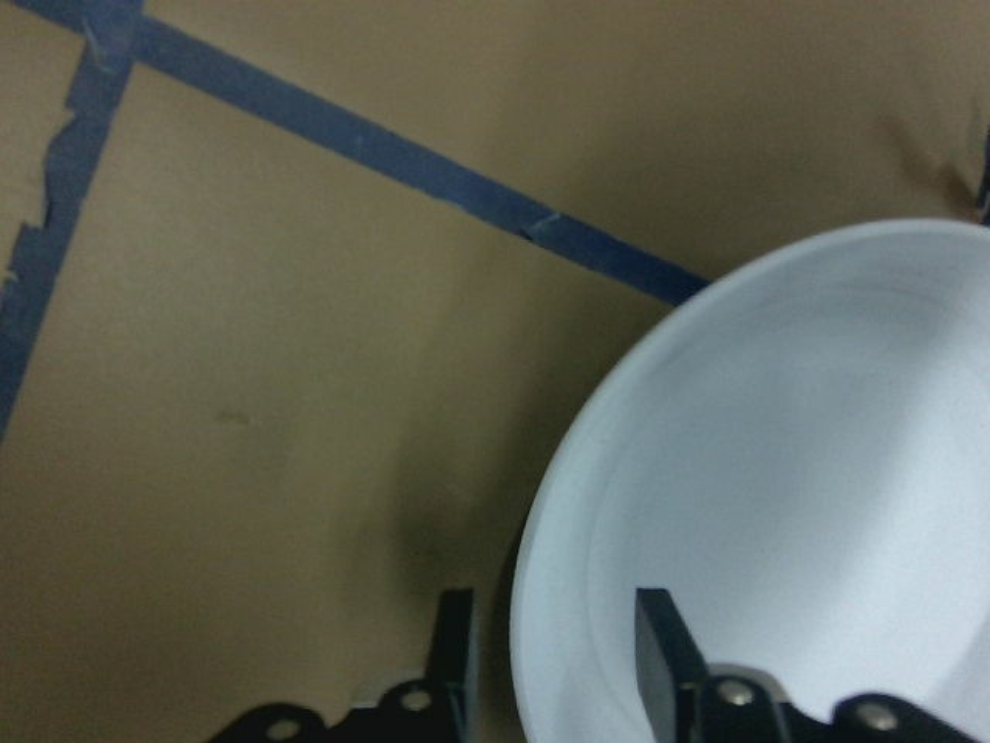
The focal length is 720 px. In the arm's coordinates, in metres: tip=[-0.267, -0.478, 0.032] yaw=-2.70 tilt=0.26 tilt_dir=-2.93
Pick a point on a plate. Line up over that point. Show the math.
Plate: at (778, 463)
Going straight down, the gripper lands at: (529, 590)
Error right in the image ~ 0.081 m
Error up in the image ~ 0.021 m
Image right, in the arm's axes = (cos(yaw), sin(yaw)) = (cos(-2.70), sin(-2.70)) = (-0.904, -0.427)
Image up, in the arm's axes = (-sin(yaw), cos(yaw)) = (0.427, -0.904)
Move = error right * image right + error up * image up = 0.081 * (-0.904, -0.427) + 0.021 * (0.427, -0.904) = (-0.064, -0.054) m
Target = tip + move = (-0.267, -0.478) + (-0.064, -0.054) = (-0.331, -0.532) m
Length of the move = sqrt((-0.064)**2 + (-0.054)**2) = 0.084 m
Already lined up (within 0.02 m)? 0.084 >= 0.02, so no
